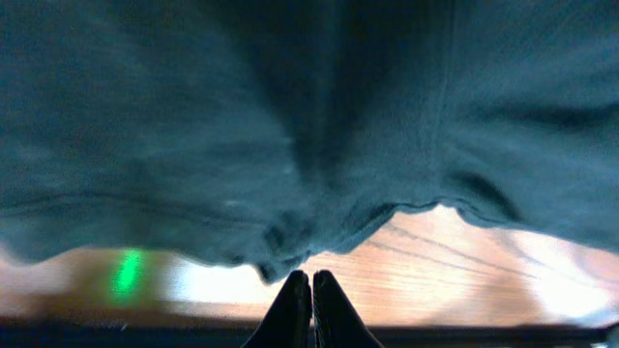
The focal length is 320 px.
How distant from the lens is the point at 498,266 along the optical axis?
0.205 metres

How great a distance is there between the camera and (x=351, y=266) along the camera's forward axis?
6.58 inches

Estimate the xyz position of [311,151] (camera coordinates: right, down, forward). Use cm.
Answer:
(0.0, -0.8, 10.3)

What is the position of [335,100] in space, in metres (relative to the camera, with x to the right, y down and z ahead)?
(0.007, -0.021, 0.090)

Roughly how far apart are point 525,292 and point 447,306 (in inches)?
2.78

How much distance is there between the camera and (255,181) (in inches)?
4.25

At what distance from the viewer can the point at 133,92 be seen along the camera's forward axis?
0.079 m

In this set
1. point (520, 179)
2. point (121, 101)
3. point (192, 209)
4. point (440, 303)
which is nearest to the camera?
point (121, 101)

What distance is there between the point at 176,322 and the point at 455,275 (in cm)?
17.9

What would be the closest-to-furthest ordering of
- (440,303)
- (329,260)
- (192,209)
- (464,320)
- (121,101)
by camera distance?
(121,101), (192,209), (329,260), (440,303), (464,320)

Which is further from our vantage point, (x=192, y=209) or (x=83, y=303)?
(x=83, y=303)

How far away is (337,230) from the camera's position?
131 millimetres

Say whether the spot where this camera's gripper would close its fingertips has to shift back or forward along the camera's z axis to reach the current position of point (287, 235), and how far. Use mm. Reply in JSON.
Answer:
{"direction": "forward", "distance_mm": 35}

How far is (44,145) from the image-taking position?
8.4 centimetres

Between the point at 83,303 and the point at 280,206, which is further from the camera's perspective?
the point at 83,303

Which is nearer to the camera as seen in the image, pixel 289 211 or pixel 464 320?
pixel 289 211

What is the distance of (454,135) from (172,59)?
9.0 centimetres

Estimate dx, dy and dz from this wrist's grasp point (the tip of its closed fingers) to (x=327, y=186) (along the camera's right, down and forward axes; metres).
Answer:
(0.006, -0.030, 0.018)

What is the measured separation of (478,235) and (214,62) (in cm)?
15.4

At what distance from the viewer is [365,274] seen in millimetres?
178

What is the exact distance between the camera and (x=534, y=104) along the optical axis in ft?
0.343

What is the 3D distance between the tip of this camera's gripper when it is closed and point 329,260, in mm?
64

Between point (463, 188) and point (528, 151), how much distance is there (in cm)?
2.8

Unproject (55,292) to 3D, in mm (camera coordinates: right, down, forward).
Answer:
(-114, 53, 139)

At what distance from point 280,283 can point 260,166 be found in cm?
8.8

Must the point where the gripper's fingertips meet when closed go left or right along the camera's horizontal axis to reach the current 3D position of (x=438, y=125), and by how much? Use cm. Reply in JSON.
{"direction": "right", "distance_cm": 4.2}

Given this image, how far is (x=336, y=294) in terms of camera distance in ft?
0.242
